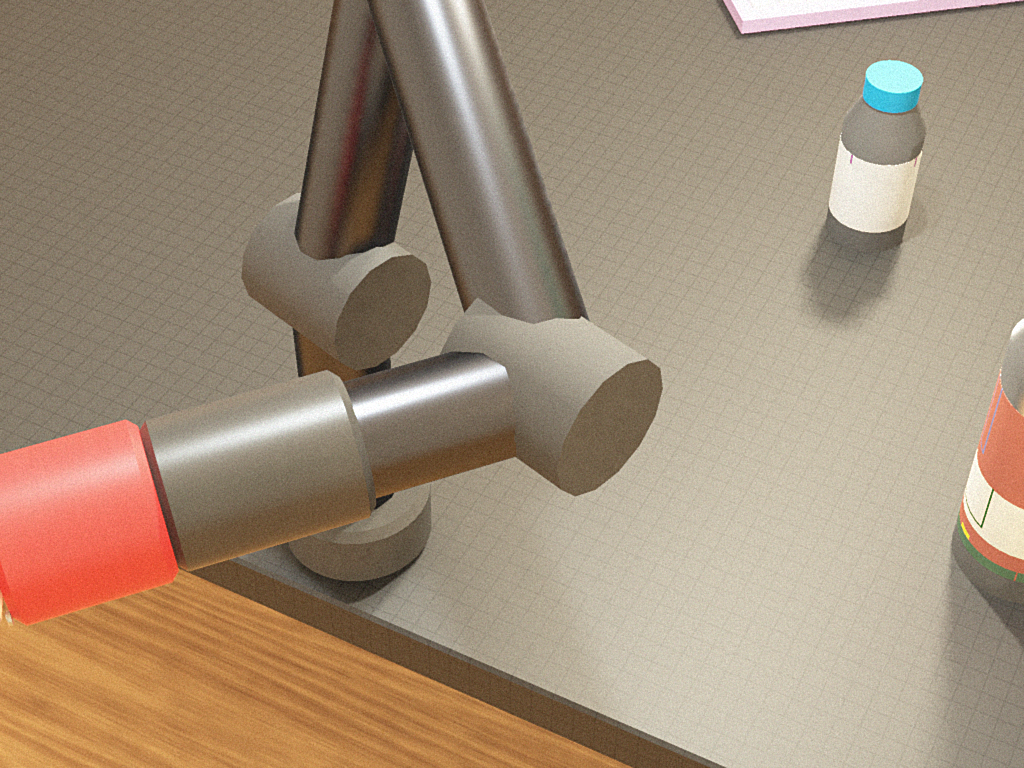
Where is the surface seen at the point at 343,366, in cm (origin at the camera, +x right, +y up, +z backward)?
(-7.1, 0.7, -71.4)

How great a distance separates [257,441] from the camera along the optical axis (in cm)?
54.3

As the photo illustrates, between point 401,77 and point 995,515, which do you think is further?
point 995,515

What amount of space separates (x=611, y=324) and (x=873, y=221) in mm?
163

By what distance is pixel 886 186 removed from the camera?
93.4cm

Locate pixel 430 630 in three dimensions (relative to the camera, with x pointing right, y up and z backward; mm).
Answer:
(-38, -114, -778)

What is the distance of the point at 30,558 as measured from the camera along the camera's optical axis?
524 mm

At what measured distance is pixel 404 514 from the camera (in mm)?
782

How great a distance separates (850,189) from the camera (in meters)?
0.945

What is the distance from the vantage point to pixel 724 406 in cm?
88.1

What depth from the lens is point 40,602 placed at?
0.533 meters

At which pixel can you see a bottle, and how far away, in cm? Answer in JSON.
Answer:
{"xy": [878, 160], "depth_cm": 92.3}

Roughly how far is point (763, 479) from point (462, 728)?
0.686 metres

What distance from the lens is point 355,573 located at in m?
0.789

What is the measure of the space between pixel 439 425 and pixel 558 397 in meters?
0.041

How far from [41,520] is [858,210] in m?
0.563

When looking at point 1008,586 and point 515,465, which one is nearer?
point 1008,586

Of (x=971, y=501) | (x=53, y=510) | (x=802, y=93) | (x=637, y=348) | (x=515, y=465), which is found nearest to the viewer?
(x=53, y=510)
